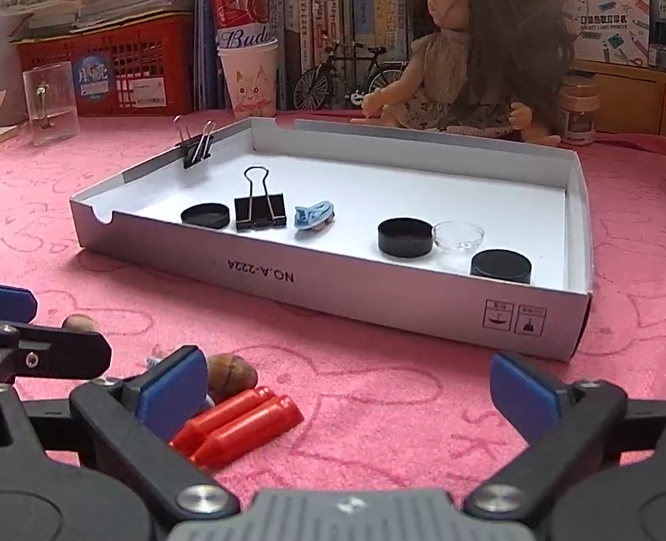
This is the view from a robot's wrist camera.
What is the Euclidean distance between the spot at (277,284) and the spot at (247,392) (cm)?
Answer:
7.3
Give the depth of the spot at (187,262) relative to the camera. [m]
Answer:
0.266
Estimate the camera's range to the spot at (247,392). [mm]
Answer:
185
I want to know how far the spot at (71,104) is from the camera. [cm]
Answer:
59.7
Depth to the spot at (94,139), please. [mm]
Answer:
588
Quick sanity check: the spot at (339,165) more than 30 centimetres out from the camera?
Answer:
Yep.
